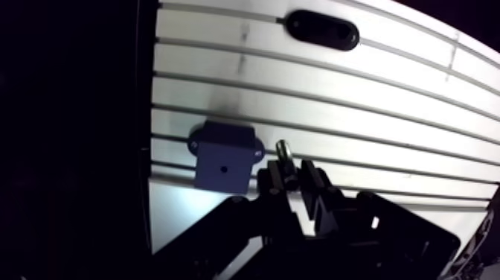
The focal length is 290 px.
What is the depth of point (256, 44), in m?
0.371
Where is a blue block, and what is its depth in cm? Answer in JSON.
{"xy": [222, 160], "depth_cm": 37.3}
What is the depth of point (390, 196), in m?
0.489
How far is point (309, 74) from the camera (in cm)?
38.9
